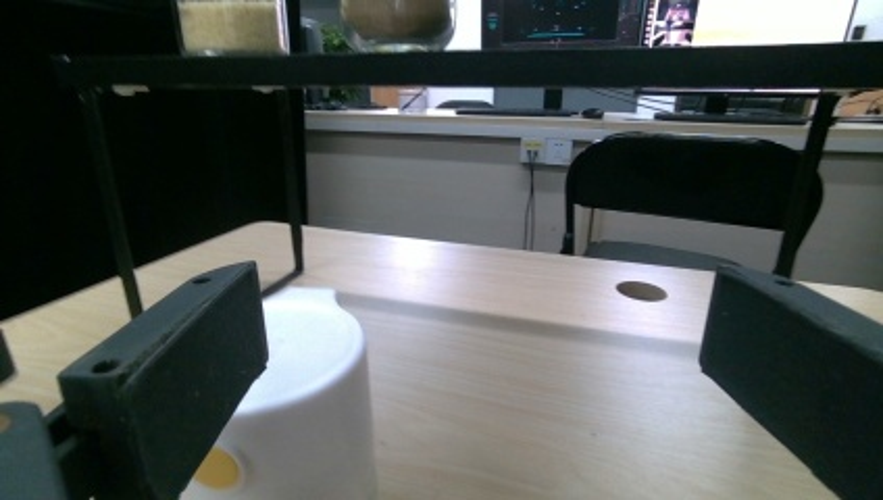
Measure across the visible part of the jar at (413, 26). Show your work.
True size: about 5.4 cm
Opposite edges: (344, 26), (455, 26)
Size in the image = 455 - 344 = 111 px
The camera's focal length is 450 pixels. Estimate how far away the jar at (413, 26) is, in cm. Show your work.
Distance = focal length * true size / size in the image = 450 * 5.4 / 111 = 21.9 cm
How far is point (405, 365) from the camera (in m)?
0.347
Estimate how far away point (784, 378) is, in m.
0.075
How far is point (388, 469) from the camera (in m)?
0.253
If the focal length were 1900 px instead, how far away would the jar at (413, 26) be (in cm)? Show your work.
Distance = focal length * true size / size in the image = 1900 * 5.4 / 111 = 92.4 cm
